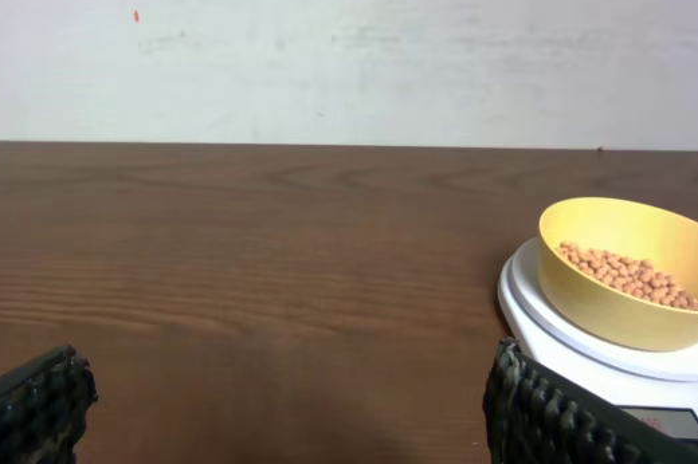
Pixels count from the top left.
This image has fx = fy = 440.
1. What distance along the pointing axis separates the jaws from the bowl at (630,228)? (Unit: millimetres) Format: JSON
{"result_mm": 212}
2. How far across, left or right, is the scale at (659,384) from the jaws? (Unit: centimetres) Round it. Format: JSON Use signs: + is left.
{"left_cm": -22}
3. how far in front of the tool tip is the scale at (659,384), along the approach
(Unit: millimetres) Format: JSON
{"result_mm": 119}
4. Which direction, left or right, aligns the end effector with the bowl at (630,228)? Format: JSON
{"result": "right"}
